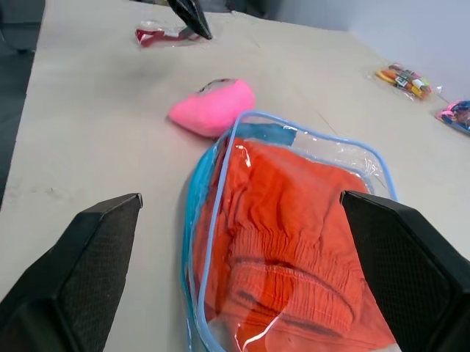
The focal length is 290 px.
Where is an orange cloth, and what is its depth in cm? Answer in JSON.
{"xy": [288, 286], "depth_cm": 19.0}
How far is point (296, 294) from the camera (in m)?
0.188
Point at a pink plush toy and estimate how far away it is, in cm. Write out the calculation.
Position in the image: (209, 110)
Opposite edges: (185, 127), (249, 87)
Span in the image = √((249 - 185)² + (127 - 87)²) = 75 px
Real span ≈ 8.3 cm
Distance = focal length · real span / span in the image = 290 · 8.3 / 75 = 32.1 cm
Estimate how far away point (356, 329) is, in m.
0.194
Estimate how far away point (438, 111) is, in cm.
58.2
